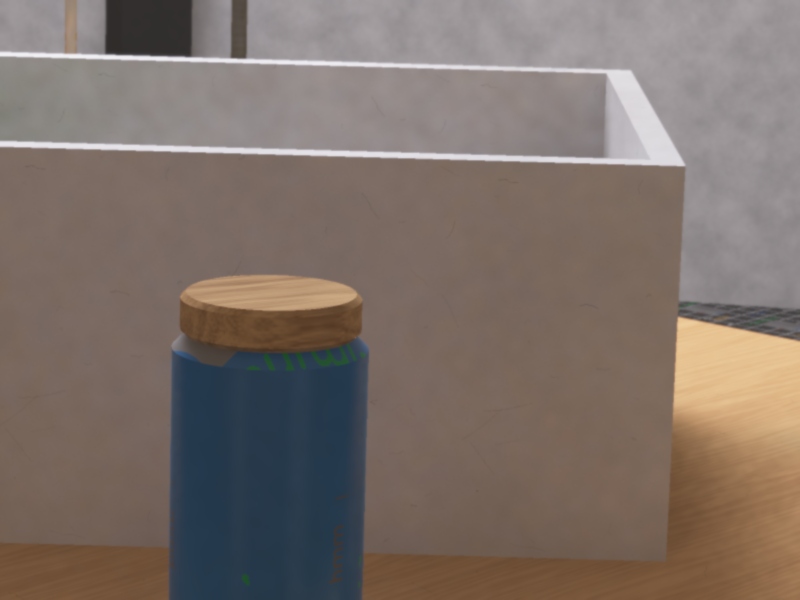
Compute the depth of the point at (596, 237) in camera coordinates. Answer in meters. Answer: About 1.193 m
From the camera, how far is the point at (438, 374) (meters)? Answer: About 1.205 m
Find the distance between the jar at (268, 441) and the camera. Answer in meters. Answer: About 0.992 m
Which is nearer to us in this shot, the point at (174, 510) or the point at (684, 323)? Answer: The point at (174, 510)
Find the depth of the point at (279, 457). Answer in meters. Answer: About 0.994 m
